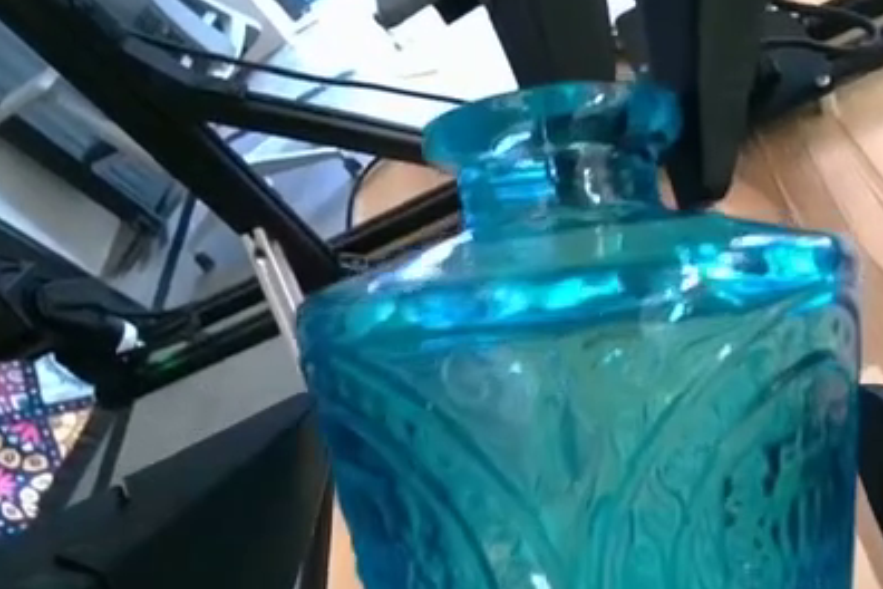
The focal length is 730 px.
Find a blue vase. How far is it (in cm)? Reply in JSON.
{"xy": [583, 375], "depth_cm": 6.4}
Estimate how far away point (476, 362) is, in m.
0.065
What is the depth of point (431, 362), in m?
0.066
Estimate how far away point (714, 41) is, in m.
0.090
